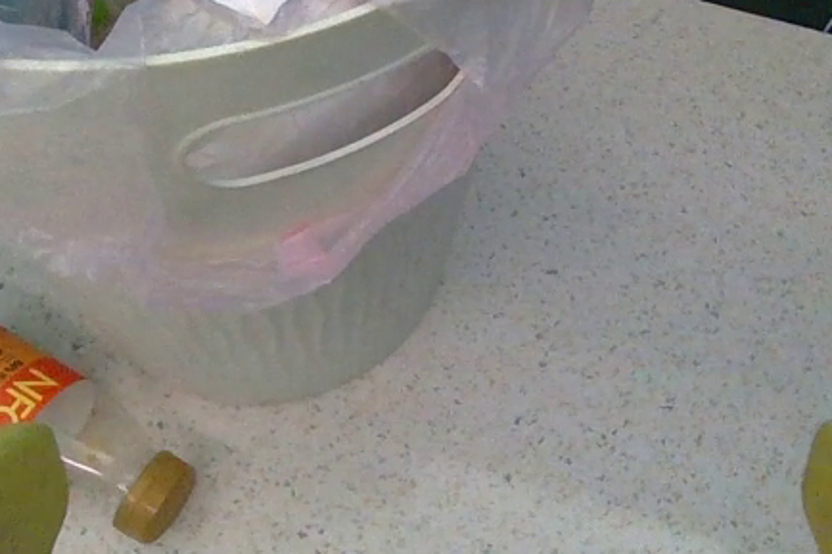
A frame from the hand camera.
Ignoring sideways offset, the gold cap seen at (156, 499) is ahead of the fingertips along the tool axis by 17.7cm.
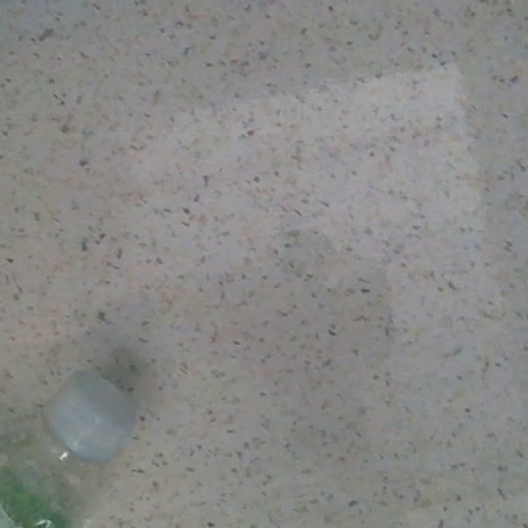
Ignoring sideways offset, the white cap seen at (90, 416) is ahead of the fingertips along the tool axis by 10.3cm.
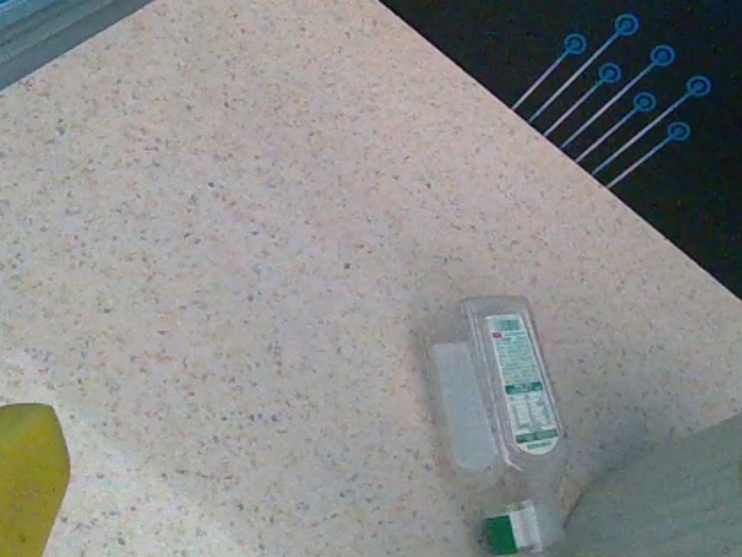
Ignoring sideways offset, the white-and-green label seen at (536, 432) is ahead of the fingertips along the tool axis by 20.3cm.
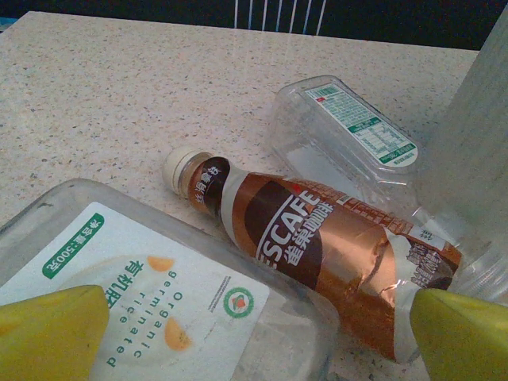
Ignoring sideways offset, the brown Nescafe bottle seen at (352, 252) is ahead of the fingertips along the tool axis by 3.6cm.
